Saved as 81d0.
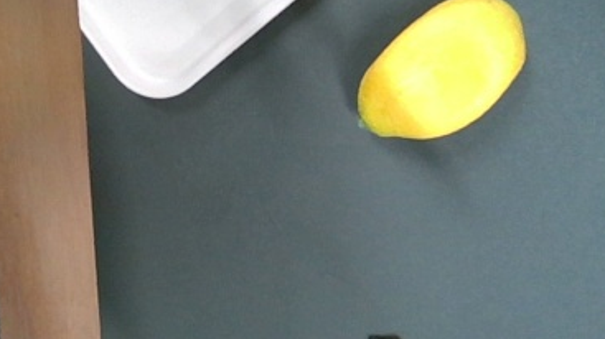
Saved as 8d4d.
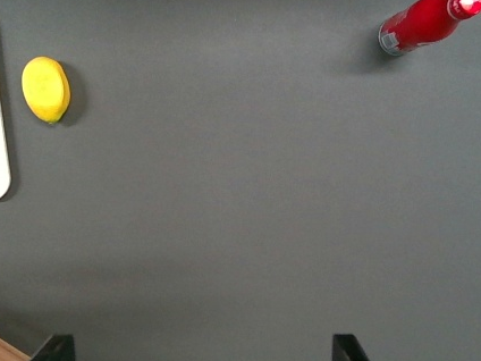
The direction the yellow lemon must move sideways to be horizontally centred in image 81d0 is left.
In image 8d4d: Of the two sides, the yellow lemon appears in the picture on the left.
